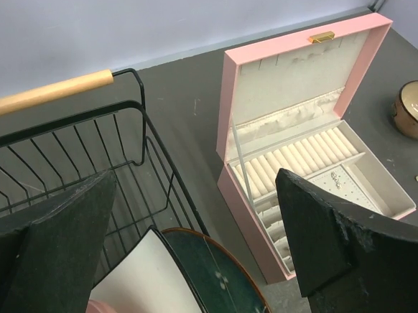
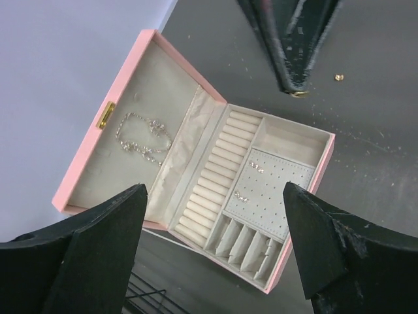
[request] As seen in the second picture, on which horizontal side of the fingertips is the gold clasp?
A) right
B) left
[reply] B) left
